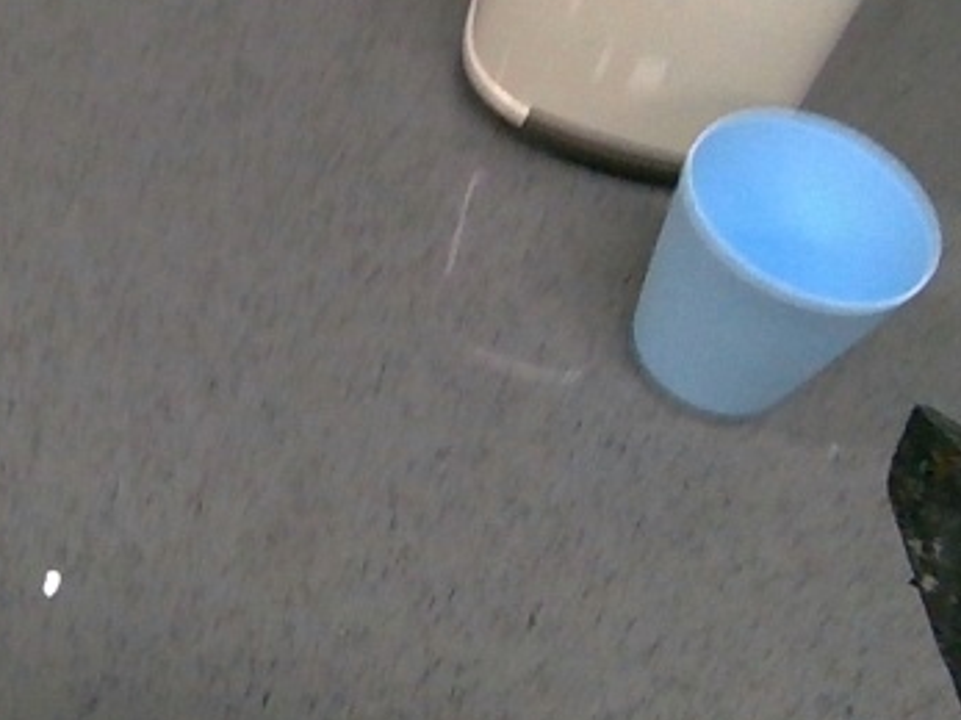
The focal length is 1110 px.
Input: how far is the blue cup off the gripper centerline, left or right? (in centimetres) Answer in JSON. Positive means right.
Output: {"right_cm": 15.6}
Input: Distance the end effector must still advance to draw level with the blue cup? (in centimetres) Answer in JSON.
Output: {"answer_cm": 25.0}
